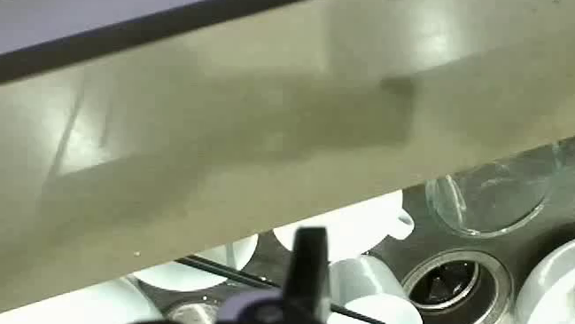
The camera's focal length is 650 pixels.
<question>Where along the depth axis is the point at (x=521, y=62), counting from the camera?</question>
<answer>roughly 23.8 cm</answer>
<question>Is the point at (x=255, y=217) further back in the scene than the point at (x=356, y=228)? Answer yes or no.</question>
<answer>no</answer>
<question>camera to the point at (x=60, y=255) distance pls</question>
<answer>roughly 26.0 cm</answer>
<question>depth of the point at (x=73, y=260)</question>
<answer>roughly 26.2 cm</answer>
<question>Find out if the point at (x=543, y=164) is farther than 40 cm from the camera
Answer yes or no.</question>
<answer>yes</answer>
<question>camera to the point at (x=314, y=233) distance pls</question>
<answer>roughly 15.2 cm</answer>
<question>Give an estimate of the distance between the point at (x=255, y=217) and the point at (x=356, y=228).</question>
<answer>roughly 25.4 cm</answer>
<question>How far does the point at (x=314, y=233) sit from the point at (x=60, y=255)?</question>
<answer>roughly 14.3 cm</answer>
